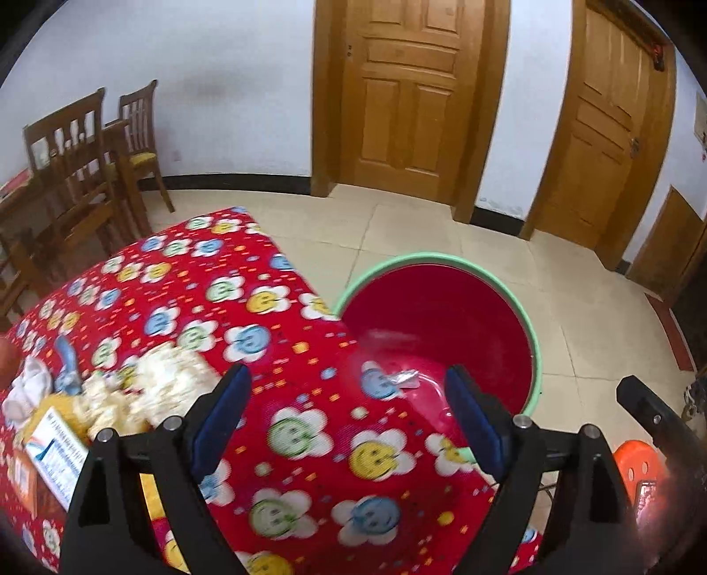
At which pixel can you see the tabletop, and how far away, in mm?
(309, 442), 153 mm

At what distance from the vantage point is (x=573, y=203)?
1.31 meters

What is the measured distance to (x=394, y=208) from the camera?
5.104ft

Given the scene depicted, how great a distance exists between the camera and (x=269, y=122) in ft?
4.36

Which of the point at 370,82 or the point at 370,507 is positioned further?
the point at 370,82

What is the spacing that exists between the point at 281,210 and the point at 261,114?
0.63 metres

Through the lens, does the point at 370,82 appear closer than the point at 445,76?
No

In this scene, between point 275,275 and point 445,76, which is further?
point 445,76

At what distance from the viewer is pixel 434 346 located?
0.43 m

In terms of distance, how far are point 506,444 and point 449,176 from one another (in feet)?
5.76

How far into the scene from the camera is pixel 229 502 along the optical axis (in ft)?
0.39

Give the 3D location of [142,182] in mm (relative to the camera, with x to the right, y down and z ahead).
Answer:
(-1814, -965, 1717)

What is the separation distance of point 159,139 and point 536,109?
250.4cm

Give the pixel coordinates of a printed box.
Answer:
(53, 451)

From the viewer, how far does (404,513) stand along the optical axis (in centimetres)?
11.9

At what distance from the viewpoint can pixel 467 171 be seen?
131.3 centimetres

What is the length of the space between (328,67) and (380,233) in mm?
977

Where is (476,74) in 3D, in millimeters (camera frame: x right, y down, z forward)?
(708, -1223, 1029)

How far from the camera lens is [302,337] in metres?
0.21
